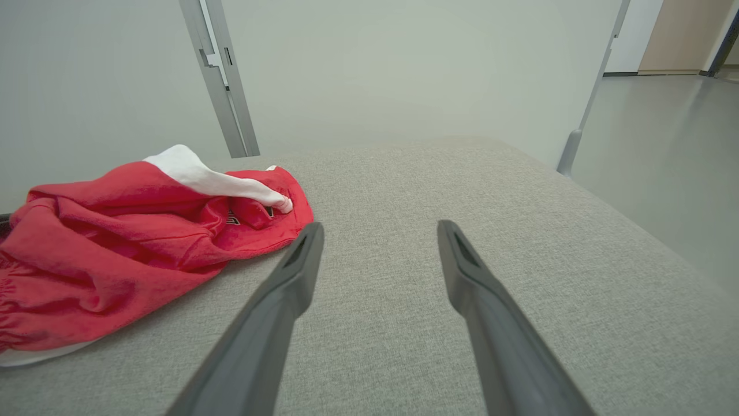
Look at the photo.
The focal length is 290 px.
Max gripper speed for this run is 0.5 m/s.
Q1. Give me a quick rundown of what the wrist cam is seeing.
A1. A crumpled piece of red and white fabric lies on the left of a grey textured surface, with two grey gripper fingers reaching in from the bottom. Pale panels stand behind the surface, and a smooth floor shows at the right.

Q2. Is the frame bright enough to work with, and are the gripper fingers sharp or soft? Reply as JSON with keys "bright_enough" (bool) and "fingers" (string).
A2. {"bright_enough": true, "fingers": "soft"}

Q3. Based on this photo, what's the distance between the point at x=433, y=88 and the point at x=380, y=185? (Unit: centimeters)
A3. 50.8 centimeters

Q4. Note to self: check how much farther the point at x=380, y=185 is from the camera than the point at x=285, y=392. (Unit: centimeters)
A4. 18.2 centimeters

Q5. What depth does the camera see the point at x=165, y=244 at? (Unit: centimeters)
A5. 21.1 centimeters

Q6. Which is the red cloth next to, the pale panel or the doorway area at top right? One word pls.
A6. Panel

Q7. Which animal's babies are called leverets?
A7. Hares

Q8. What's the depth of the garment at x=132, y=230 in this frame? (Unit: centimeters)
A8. 20.8 centimeters

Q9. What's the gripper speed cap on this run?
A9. The gripper speed is capped at 0.5 m/s.

